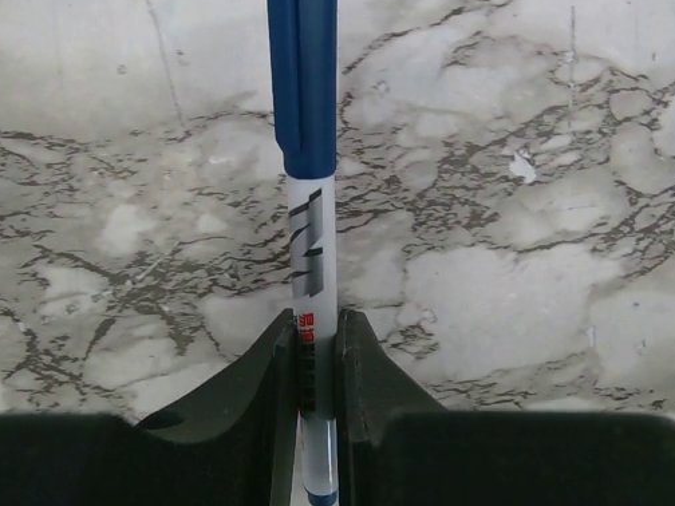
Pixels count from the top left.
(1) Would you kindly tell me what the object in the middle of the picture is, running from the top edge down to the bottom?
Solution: A capped pen or marker
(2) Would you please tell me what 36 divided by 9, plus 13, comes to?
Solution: 17
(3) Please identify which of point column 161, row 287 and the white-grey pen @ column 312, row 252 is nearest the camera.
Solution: the white-grey pen @ column 312, row 252
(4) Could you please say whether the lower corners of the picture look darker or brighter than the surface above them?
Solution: Darker
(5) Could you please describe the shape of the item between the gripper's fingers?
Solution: Long, thin cylinder
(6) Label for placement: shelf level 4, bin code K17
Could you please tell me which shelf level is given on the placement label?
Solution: Level 4
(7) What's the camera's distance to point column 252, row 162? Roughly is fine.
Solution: 14 cm
